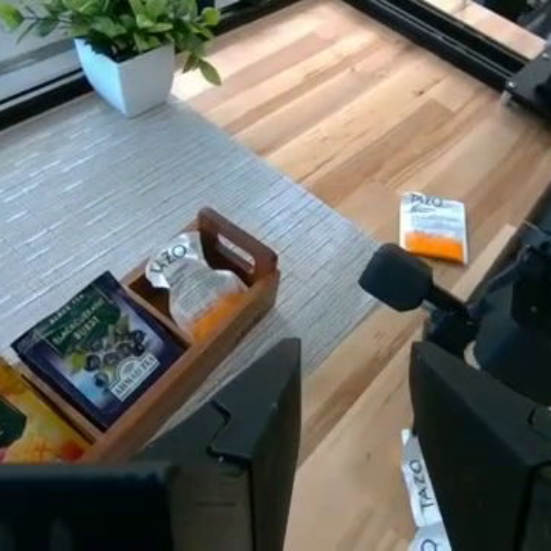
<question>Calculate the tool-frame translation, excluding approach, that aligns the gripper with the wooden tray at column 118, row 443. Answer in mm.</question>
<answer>The in-plane displacement from the gripper axis to the wooden tray at column 118, row 443 amounts to 127 mm to the left and 130 mm down.</answer>
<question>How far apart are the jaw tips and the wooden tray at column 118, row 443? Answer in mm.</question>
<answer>Right now, the wooden tray is 229 mm from the gripper tips.</answer>
